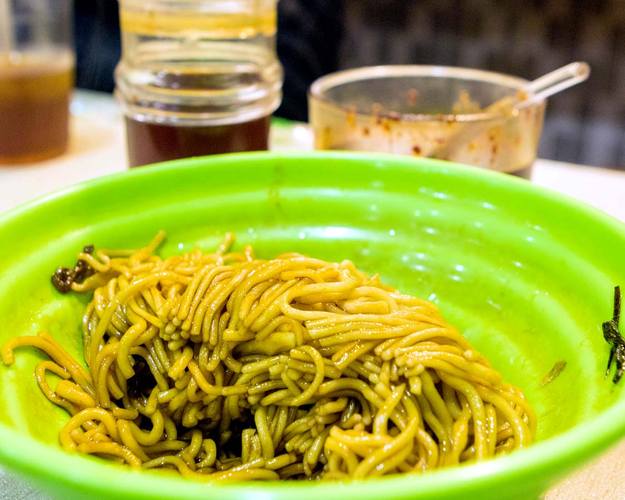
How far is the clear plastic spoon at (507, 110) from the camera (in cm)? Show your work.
Edge pixels: (428, 155), (587, 63)
Physical size across the line of sight ≈ 7.3 cm
Apparent size = √((587 − 428)² + (155 − 63)²) = 184 px
Focal length ≈ 1120 px
Distance = focal length × physical size / apparent size = 1120 × 7.3 / 184 = 44.4 cm
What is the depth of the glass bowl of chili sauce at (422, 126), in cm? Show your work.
Edge pixels: (308, 96), (542, 129)
Physical size across the line of sight ≈ 9.3 cm
Apparent size = √((542 − 308)² + (129 − 96)²) = 236 px
Distance = focal length × physical size / apparent size = 1120 × 9.3 / 236 = 44.1 cm
